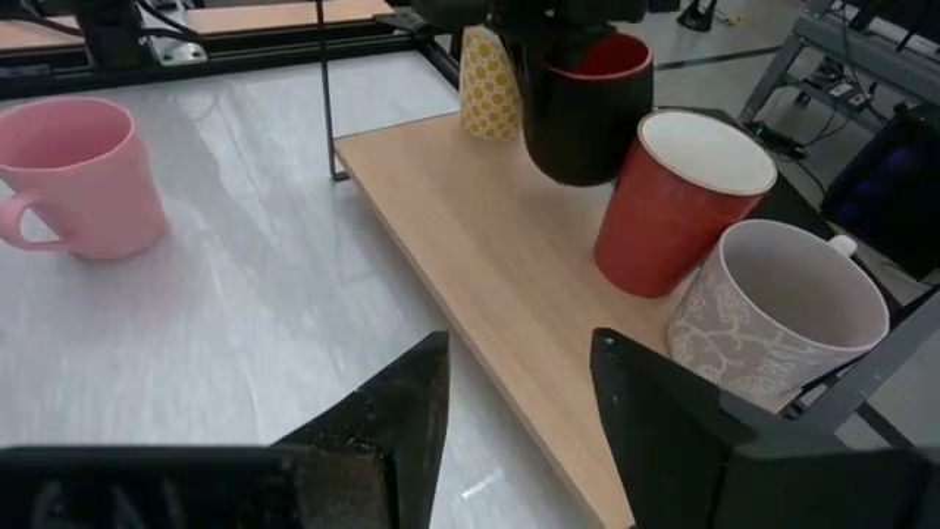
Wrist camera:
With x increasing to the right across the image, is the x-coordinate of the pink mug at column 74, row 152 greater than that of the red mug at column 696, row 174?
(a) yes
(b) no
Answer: (b)
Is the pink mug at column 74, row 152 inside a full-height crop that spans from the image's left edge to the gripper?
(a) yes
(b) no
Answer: (a)
